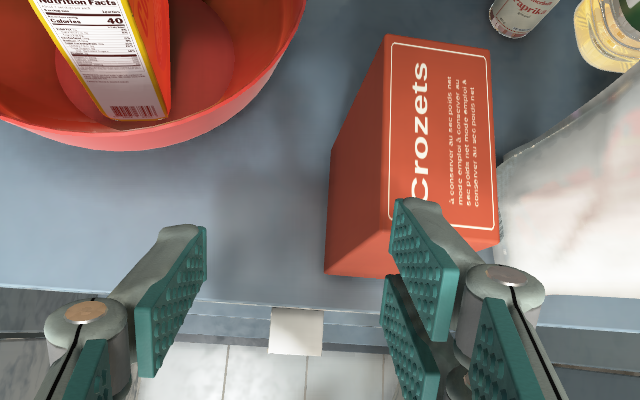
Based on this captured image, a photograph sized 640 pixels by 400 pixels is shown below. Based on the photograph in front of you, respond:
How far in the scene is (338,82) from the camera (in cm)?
37.9

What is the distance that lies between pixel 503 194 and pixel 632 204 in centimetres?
9.9

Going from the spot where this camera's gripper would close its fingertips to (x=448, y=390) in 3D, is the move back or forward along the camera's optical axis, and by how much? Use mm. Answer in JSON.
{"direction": "back", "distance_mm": 30}

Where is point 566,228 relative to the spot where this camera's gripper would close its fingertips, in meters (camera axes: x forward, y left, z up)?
(0.143, -0.155, 0.007)

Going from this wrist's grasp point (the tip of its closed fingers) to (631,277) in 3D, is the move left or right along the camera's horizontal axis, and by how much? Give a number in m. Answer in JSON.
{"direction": "right", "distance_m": 0.170}

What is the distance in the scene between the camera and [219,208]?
13.15 inches

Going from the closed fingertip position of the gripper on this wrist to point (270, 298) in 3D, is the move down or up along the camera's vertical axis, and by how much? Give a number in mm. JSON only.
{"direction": "down", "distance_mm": 47}

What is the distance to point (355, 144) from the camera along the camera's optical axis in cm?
26.2

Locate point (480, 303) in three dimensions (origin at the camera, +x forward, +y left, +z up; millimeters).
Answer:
(87, -31, -20)

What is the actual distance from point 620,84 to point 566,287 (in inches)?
5.01

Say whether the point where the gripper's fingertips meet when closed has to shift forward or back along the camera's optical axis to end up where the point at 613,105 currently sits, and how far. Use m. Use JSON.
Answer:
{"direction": "forward", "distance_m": 0.130}

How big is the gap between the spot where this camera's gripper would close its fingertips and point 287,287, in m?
0.202

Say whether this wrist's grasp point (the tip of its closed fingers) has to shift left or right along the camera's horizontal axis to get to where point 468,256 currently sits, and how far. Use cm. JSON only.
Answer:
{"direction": "right", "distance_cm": 4.0}

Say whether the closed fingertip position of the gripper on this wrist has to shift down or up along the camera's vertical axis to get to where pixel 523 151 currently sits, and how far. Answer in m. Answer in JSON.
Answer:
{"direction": "up", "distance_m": 0.059}

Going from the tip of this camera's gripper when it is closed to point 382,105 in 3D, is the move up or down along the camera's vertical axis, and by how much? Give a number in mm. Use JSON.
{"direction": "up", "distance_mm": 67}

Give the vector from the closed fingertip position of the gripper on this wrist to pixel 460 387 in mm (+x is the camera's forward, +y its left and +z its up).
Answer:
(-32, -37, -16)

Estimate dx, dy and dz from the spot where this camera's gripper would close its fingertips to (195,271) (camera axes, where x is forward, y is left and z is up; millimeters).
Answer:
(1, 29, 3)

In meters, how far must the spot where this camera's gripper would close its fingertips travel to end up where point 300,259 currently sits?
0.206

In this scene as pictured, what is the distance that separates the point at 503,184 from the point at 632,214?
0.107 meters

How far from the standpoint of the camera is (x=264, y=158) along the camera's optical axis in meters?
0.350
